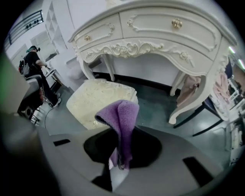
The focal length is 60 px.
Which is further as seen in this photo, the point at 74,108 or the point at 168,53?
the point at 74,108

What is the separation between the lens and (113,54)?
0.859 ft

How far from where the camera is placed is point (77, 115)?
0.21 m

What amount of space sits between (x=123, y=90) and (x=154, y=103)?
570 mm

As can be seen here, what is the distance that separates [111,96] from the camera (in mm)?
235

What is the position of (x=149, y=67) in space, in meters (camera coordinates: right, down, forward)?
(0.315, -0.343, 0.615)

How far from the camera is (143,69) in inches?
26.47

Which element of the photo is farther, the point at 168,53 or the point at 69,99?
the point at 69,99

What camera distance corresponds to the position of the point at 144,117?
58.5 centimetres

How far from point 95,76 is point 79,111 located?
3.322 feet

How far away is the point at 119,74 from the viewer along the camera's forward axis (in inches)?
36.04

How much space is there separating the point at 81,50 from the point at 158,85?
0.92 meters

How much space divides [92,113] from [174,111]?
611 millimetres

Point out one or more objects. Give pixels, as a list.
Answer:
- dressing table [153, 34]

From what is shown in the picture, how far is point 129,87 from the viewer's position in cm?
26.9

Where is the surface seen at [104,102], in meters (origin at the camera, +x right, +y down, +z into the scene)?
(-0.075, 0.023, 0.223)

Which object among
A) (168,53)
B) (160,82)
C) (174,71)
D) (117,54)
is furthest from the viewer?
(160,82)

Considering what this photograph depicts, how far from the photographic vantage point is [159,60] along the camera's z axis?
489 millimetres
